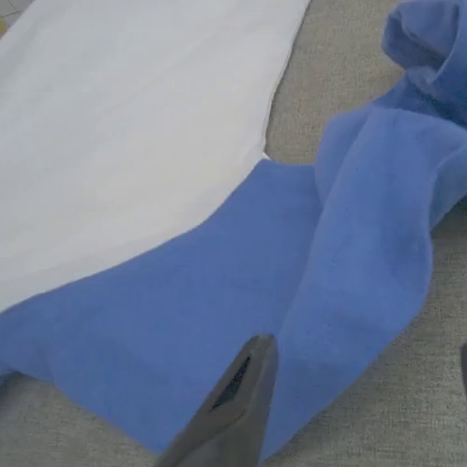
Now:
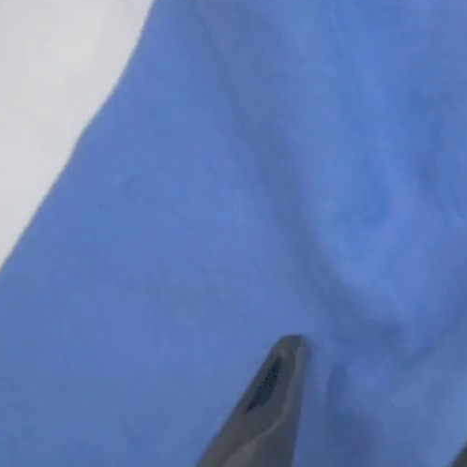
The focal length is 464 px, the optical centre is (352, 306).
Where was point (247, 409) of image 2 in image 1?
on the gripper
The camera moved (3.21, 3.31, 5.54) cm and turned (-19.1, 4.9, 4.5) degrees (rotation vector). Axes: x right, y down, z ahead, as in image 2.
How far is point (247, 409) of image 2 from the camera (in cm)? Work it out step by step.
In image 1: it moves with the camera, so can't triangulate
Depth by eye ~ 8.5 cm
